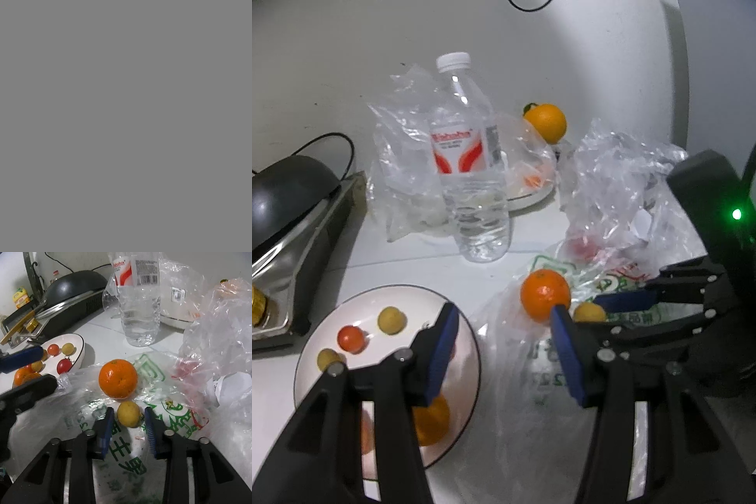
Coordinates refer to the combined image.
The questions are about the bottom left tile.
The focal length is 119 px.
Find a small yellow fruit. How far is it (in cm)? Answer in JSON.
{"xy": [128, 414], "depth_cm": 11.0}
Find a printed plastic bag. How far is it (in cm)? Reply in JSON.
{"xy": [130, 455], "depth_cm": 10.1}
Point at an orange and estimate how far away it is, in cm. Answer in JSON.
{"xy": [118, 378], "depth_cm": 11.8}
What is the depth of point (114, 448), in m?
0.11
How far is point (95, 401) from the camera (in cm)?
14.7
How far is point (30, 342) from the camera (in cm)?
35.3
